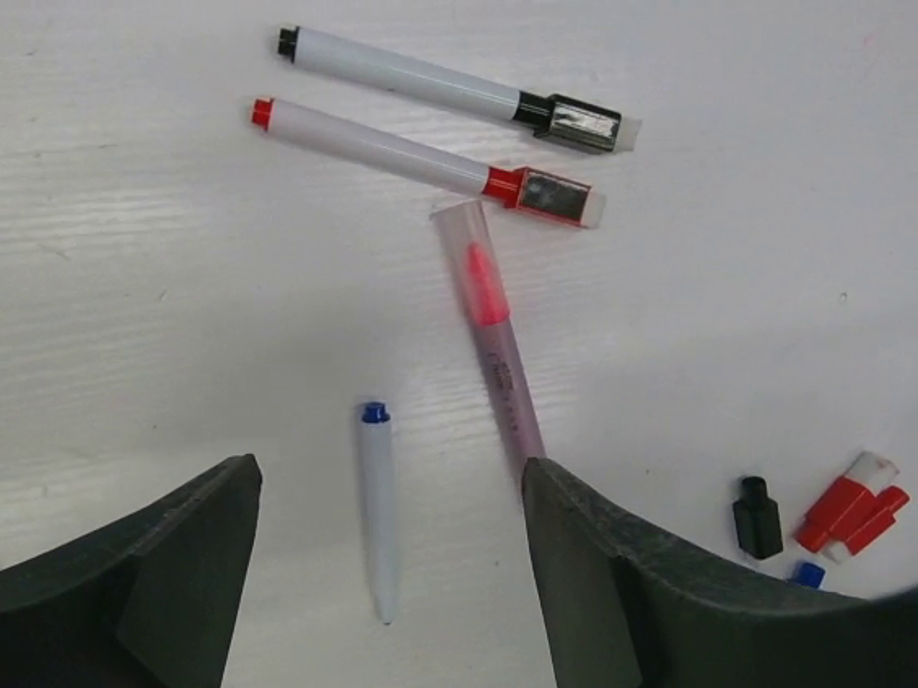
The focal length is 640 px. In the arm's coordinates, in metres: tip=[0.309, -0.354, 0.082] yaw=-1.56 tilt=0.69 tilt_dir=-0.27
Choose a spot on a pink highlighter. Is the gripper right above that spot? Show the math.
Pink highlighter: at (463, 223)
Spot straight below the gripper: (352, 403)
Gap right in the picture ~ 0.037 m
Gap up in the picture ~ 0.059 m
Picture right, in the arm's axes = (cos(yaw), sin(yaw)) = (cos(-1.56), sin(-1.56)) = (0.011, -1.000)
Picture up, in the arm's axes = (-sin(yaw), cos(yaw)) = (1.000, 0.011)
Move = gap right * picture right + gap up * picture up = 0.037 * (0.011, -1.000) + 0.059 * (1.000, 0.011) = (0.059, -0.036) m
Target = tip + move = (0.309, -0.354) + (0.059, -0.036) = (0.368, -0.390) m
Length of the move = sqrt(0.059**2 + (-0.036)**2) = 0.069 m
Lined up (within 0.02 m)? 0.069 >= 0.02, so no
